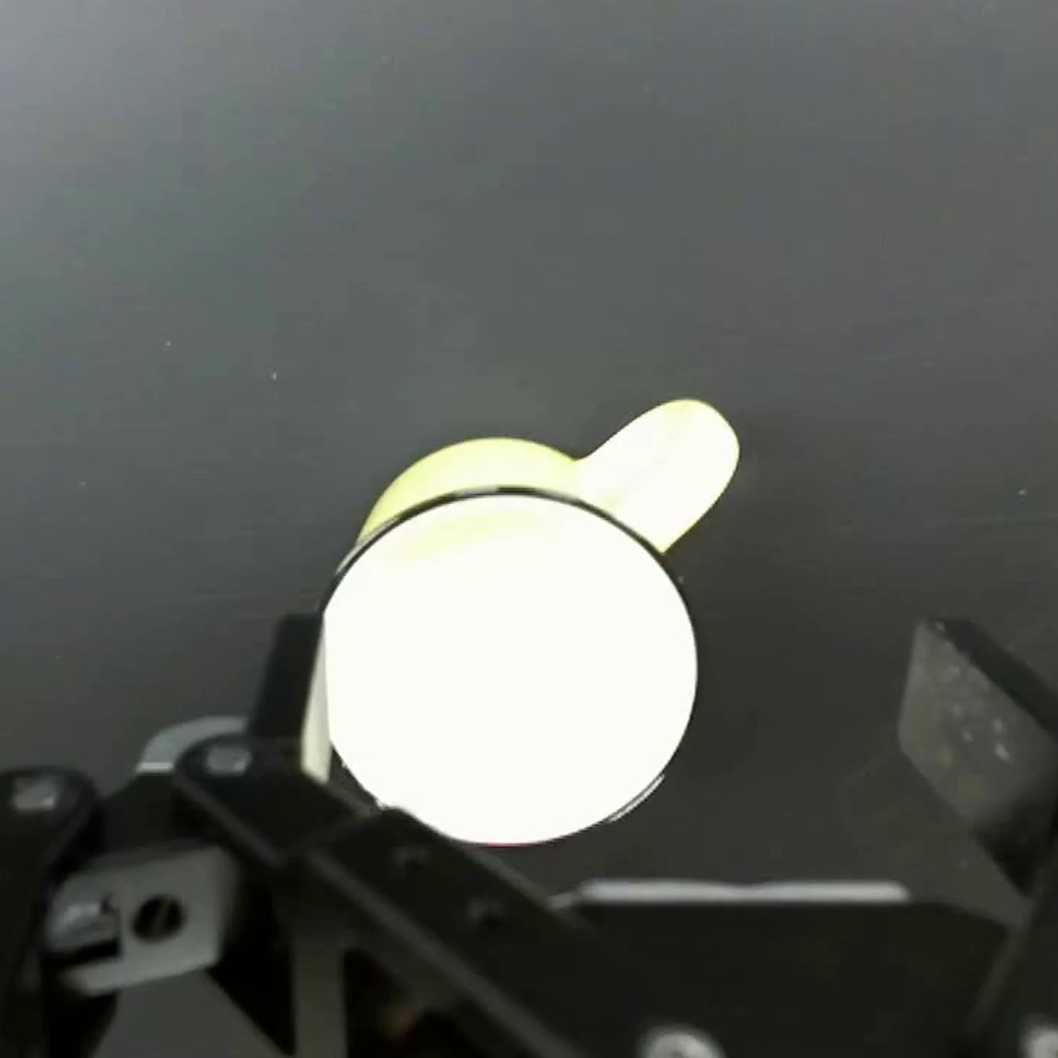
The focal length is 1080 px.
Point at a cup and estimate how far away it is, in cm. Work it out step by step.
Pixel: (506, 667)
Opposite edges: (337, 578), (695, 642)
Size in the image = √((695 - 337)² + (642 - 578)²) = 364 px
Real size ≈ 8.4 cm
Distance from the camera = focal length × real size / size in the image = 1080 × 8.4 / 364 = 24.9 cm
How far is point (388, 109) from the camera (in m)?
0.302
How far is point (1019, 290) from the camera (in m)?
0.311
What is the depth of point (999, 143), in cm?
30.0
